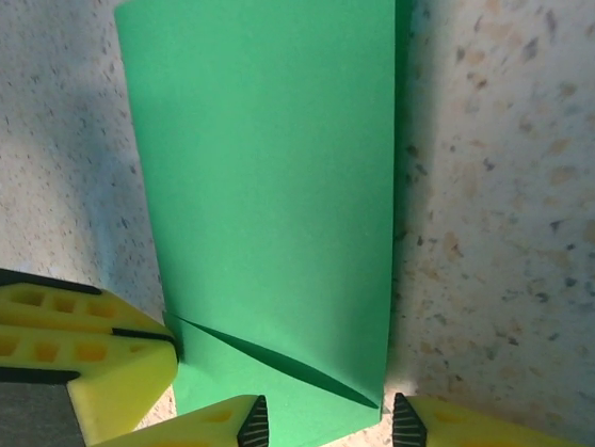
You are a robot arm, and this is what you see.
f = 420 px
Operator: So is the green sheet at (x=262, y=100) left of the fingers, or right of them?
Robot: Left!
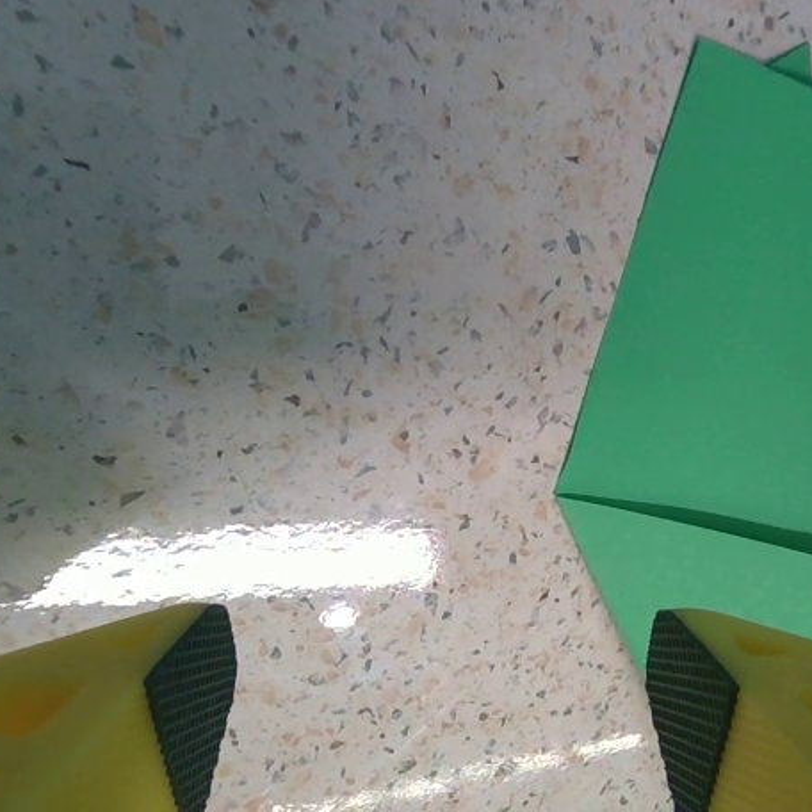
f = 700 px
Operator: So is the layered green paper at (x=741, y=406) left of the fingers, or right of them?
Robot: Right!
